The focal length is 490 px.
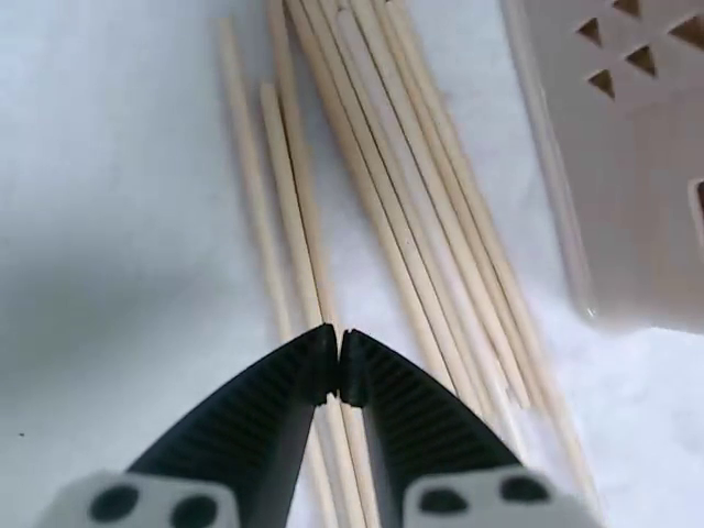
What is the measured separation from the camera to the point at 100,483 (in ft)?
0.248

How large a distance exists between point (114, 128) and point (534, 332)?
0.511ft

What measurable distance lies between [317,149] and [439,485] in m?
0.119

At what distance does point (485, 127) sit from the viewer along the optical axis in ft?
0.586

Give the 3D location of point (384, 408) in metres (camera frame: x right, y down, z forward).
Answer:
(0.005, 0.029, 0.101)

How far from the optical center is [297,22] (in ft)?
0.540

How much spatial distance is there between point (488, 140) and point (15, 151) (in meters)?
0.152

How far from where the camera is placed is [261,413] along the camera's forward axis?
0.099 meters

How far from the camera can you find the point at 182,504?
72mm

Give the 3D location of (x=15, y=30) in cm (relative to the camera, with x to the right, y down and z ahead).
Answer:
(-10.4, -7.0, 14.7)

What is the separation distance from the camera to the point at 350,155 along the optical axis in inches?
6.60

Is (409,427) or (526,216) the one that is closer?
(409,427)

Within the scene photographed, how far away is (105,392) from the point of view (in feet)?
0.501

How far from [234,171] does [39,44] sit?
0.068 metres

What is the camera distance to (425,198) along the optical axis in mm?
174

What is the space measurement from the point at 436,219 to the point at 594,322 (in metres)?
0.073

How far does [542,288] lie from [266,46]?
12.8cm

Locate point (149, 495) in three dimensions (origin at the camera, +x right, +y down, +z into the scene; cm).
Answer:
(-3.1, 3.4, 7.4)

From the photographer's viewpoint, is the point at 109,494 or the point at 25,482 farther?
the point at 25,482

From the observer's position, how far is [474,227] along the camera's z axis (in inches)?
7.02
